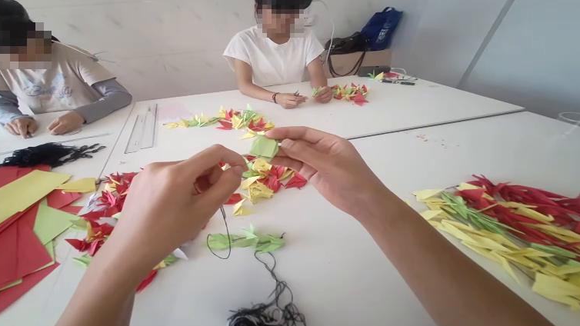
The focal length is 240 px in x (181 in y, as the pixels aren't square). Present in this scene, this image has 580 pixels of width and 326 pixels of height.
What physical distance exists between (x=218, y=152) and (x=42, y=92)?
3.757 ft

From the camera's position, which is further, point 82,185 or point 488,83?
point 488,83

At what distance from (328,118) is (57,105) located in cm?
108.5

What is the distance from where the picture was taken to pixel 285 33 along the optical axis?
3.379ft

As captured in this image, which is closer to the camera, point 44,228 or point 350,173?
point 350,173

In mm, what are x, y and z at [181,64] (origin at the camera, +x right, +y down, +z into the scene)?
(-847, -1024, 1708)

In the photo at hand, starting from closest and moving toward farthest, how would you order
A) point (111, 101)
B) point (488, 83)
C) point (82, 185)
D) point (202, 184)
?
point (202, 184) < point (82, 185) < point (111, 101) < point (488, 83)

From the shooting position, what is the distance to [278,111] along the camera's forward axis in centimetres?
82.7

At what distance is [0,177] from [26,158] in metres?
0.074

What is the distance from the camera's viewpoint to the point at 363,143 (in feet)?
2.311

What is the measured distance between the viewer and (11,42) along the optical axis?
2.057ft

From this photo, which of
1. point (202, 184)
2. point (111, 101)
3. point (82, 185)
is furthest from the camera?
point (111, 101)

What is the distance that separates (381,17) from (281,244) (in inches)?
84.98

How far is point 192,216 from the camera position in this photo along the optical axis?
7.25 inches

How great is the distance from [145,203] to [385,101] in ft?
2.987

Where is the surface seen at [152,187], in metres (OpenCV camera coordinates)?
(-0.100, 0.024, 0.168)

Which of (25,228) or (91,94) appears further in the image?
(91,94)

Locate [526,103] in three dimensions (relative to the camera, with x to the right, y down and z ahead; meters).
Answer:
(1.303, -0.456, 1.524)

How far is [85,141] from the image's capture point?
25.66 inches

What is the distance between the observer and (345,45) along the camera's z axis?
74.19 inches

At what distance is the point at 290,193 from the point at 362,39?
2.038 m

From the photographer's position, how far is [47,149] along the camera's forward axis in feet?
1.820

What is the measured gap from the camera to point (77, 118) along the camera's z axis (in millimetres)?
705
